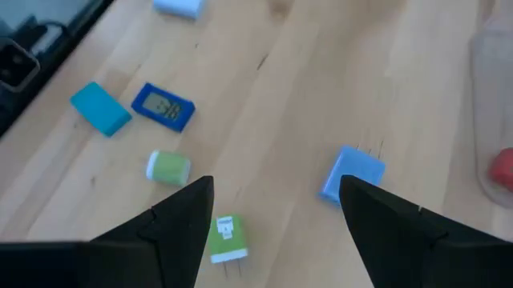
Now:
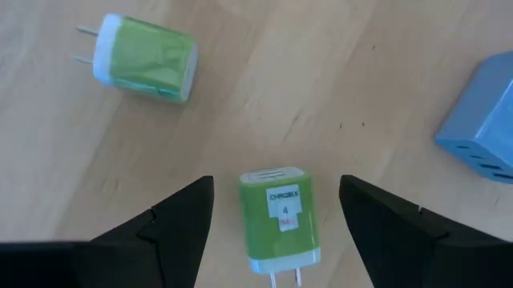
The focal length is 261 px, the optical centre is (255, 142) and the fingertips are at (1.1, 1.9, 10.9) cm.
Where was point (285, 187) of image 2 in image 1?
[225, 217]
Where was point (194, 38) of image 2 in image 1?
[188, 157]
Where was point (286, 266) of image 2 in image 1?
[228, 258]
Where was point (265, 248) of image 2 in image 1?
[216, 248]
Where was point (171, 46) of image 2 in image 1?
[178, 162]
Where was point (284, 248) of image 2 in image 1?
[226, 248]
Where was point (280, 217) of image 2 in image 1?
[223, 232]
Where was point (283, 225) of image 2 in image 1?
[225, 236]
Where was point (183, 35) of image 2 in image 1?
[183, 157]
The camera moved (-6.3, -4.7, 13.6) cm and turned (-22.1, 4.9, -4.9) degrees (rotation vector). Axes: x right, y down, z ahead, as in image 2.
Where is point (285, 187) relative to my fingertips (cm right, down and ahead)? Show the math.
In image 1: (225, 217)
Lens distortion: small
Without the rotation = (225, 217) rotated by (22.1, -4.9, 4.9) degrees = (201, 111)
Disparity in x = 201 - 285 = -84 px
Pixels from centre = 201 - 255 = -54 px
Depth = (focal length * move right - pixels from centre * move ahead) / disparity = (261 * (-6.3) - (-54) * 13.6) / (-84) = (-1644.3 - (-734.4)) / (-84) = -909.9 / (-84) = 10.8 cm
Right of the camera = (x - centre x) * depth / focal length = (285 - 255) * 10.8 / 261 = 1.2 cm
Down from the camera = (y - centre y) * depth / focal length = (187 - 142) * 10.8 / 261 = 1.9 cm
Offset = (right, down, depth) - fingertips = (1.2, 1.9, 10.8) - (1.1, 1.9, 10.9) = (0.1, 0.0, -0.1) cm
If I closed now, would that point be between the fingertips? yes
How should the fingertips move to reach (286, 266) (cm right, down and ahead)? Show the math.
In image 1: (228, 258)
Lens distortion: small
Without the rotation = (228, 258) rotated by (22.1, -4.9, 4.9) degrees = (203, 148)
Disparity in y = 148 - 266 = -118 px
Pixels from centre = 148 - 142 = 6 px
Depth = (focal length * move down - pixels from centre * move ahead) / disparity = (261 * (-4.7) - 6 * 13.6) / (-118) = (-1226.7 - 81.6) / (-118) = -1308.3 / (-118) = 11.1 cm
Right of the camera = (x - centre x) * depth / focal length = (286 - 255) * 11.1 / 261 = 1.3 cm
Down from the camera = (y - centre y) * depth / focal length = (266 - 142) * 11.1 / 261 = 5.3 cm
Offset = (right, down, depth) - fingertips = (1.3, 5.3, 11.1) - (1.1, 1.9, 10.9) = (0.2, 3.4, 0.2) cm
If I closed now, would that point be between the fingertips? no
